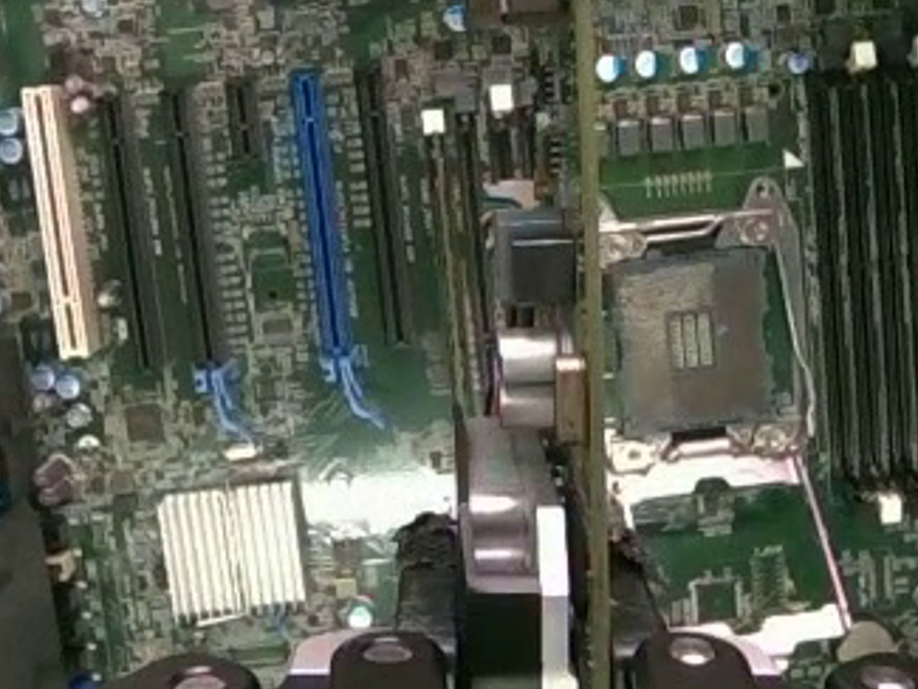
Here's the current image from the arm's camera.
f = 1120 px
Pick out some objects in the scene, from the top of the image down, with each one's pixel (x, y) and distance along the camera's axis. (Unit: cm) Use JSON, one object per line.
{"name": "black memory slot", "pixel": [244, 122], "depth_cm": 35.0}
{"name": "white expansion slot", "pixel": [52, 156], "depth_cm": 34.3}
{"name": "black memory slot", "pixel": [185, 184], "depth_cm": 35.2}
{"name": "blue expansion slot", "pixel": [326, 244], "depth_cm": 35.3}
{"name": "black memory slot", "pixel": [142, 275], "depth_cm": 35.8}
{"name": "black memory slot", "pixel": [394, 292], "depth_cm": 35.7}
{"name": "black memory slot", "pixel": [865, 312], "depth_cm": 36.6}
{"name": "black memory slot", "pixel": [840, 430], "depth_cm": 37.0}
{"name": "silver heatsink", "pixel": [235, 549], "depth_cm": 36.7}

